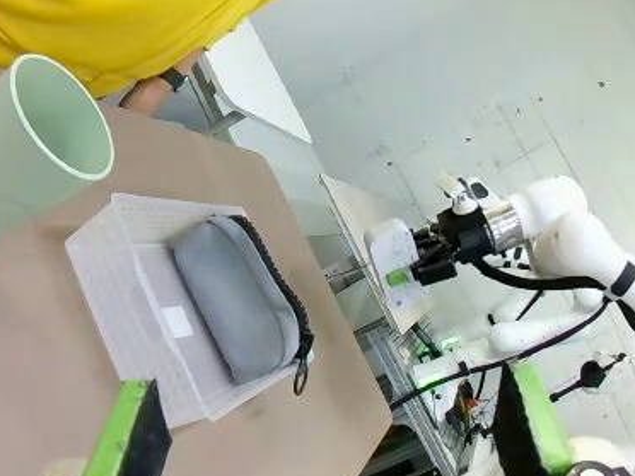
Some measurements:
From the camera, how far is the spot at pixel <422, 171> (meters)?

Around 3.443m.

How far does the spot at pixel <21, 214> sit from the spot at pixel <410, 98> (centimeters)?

330.1cm

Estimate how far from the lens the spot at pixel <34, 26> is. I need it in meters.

It's 0.642m away.

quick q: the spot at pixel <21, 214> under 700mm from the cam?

yes

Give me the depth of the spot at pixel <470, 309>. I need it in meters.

Roughly 3.281m from the viewpoint.

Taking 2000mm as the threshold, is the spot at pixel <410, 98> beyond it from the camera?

yes

